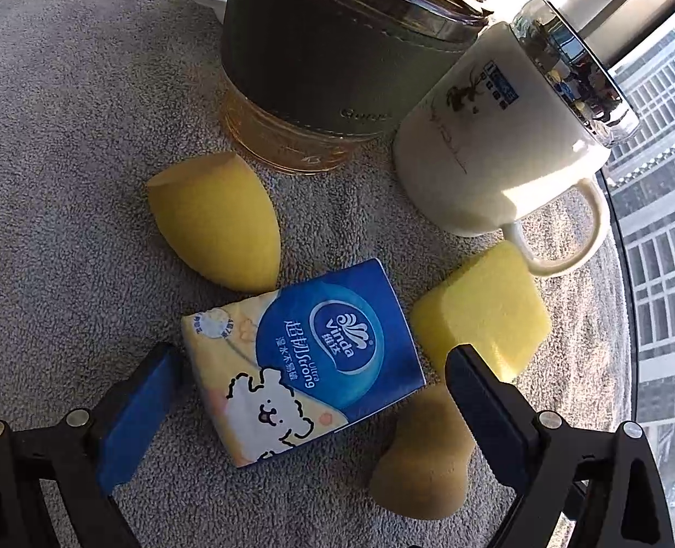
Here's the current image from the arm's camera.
Please tell me the depth of the spot at (138,265) as seen from the camera. I need it in centimeters.

11.2

Does the spot at (73,221) fall at a range of less than 20 centimetres from the camera? (yes/no)

Yes

Distance from the spot at (129,147) to the spot at (73,221), in centimeters?

4.2

